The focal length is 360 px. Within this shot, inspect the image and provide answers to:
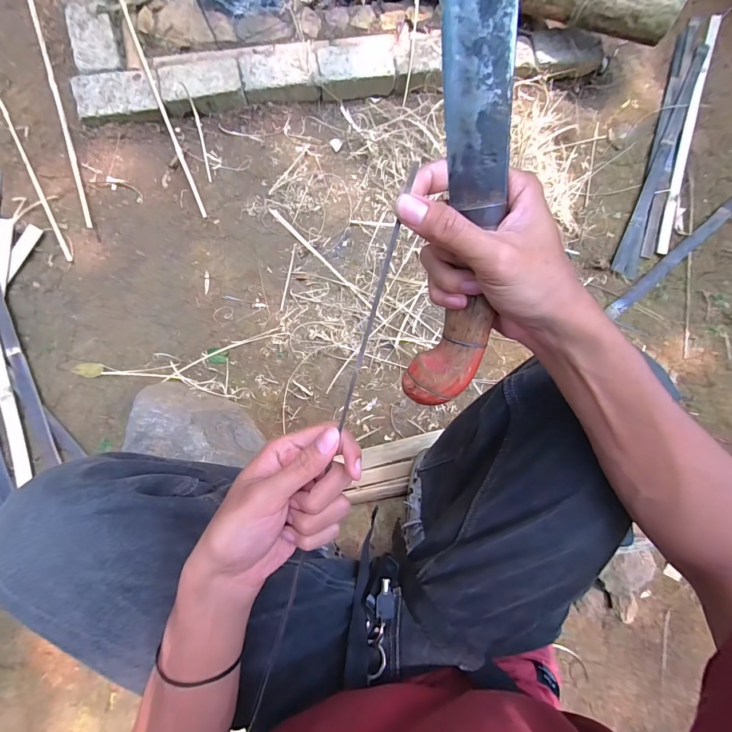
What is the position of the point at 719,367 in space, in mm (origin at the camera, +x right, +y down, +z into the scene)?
(987, 4, 1020)

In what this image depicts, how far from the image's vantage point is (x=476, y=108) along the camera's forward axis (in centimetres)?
19.6

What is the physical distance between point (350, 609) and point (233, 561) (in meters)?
0.221

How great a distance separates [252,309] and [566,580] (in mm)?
854

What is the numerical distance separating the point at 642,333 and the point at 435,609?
3.338ft

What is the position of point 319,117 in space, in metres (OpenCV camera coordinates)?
(-0.133, -0.712, 1.036)

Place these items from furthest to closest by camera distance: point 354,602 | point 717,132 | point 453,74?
point 717,132 > point 354,602 > point 453,74

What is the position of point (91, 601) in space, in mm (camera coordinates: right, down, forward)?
(-184, 158, 240)

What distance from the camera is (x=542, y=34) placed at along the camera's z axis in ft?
3.478

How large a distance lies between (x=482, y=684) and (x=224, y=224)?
1063 mm

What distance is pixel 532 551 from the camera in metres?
0.343

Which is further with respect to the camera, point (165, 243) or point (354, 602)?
point (165, 243)

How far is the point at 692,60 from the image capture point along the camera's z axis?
1.158 m

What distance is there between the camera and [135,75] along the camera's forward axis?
3.070ft

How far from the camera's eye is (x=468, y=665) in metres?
0.353

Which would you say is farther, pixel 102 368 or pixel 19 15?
pixel 19 15

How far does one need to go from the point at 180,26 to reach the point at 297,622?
4.558 ft

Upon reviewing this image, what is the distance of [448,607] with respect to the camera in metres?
0.368

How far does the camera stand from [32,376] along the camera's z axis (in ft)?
2.894

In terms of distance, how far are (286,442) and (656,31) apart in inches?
54.16

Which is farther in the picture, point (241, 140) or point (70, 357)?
point (241, 140)

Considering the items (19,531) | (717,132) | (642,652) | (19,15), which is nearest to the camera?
(19,531)

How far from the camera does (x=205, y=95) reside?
95.2 centimetres
